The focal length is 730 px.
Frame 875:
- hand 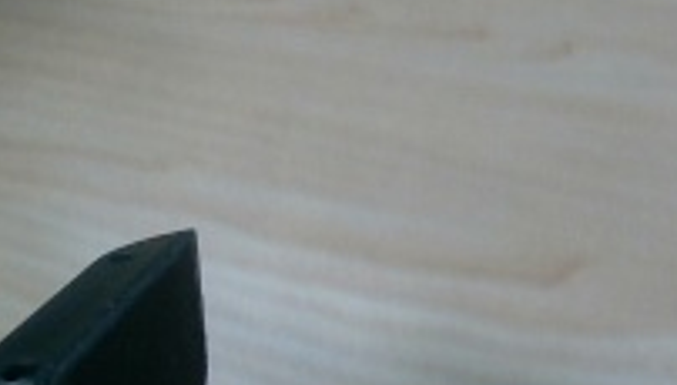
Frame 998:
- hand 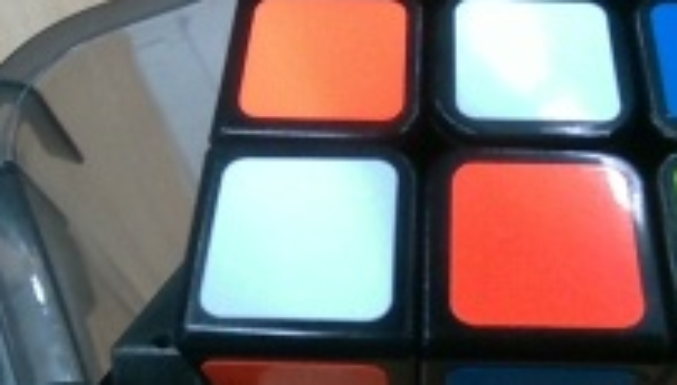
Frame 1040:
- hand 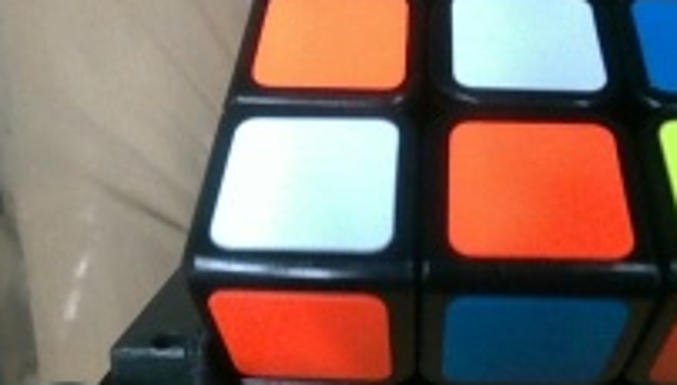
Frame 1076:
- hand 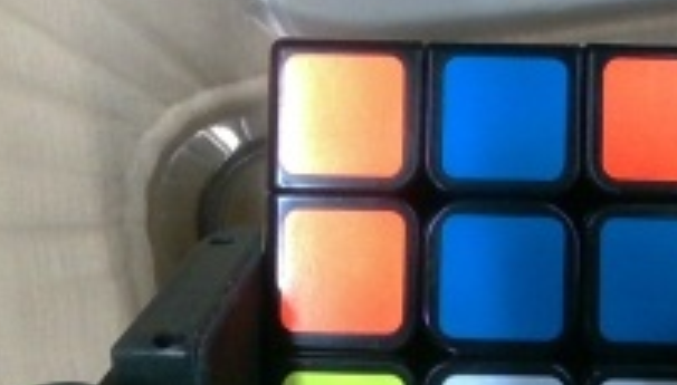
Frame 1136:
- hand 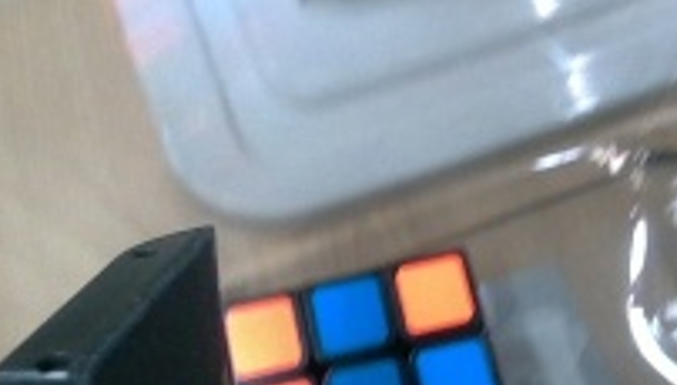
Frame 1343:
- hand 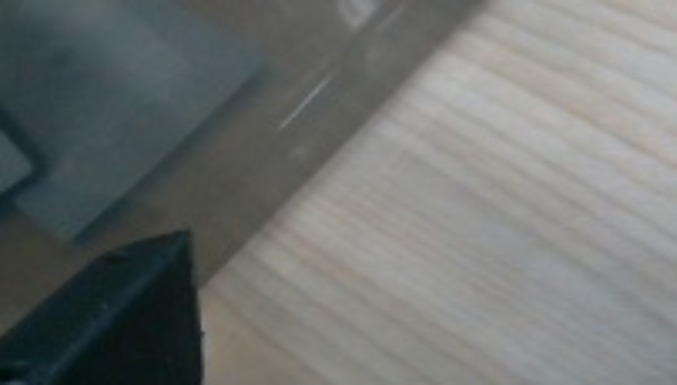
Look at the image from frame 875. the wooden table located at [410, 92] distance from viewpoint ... 25.9 cm.
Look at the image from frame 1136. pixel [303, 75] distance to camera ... 24.7 cm.
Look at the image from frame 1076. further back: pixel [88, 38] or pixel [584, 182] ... Pixel [88, 38].
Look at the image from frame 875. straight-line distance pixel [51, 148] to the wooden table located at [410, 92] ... 12.0 cm.
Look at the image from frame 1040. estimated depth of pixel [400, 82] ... 8.0 cm.
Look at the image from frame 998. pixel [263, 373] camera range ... 6.4 cm.
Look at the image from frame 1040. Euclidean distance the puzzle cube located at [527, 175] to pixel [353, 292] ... 2.1 cm.
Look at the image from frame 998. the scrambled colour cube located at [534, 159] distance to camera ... 6.6 cm.
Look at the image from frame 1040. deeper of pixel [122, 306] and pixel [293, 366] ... Pixel [122, 306].
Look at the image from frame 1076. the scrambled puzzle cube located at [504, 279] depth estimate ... 9.2 cm.
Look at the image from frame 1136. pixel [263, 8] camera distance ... 25.8 cm.
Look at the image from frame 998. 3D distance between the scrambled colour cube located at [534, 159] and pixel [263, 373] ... 3.1 cm.
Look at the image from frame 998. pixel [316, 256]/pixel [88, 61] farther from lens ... Pixel [88, 61].
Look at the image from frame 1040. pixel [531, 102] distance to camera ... 7.7 cm.
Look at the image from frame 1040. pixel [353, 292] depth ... 6.7 cm.
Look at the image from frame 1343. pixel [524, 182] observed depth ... 12.5 cm.
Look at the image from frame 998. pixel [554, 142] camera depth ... 6.8 cm.
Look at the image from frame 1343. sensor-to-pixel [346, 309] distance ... 11.8 cm.
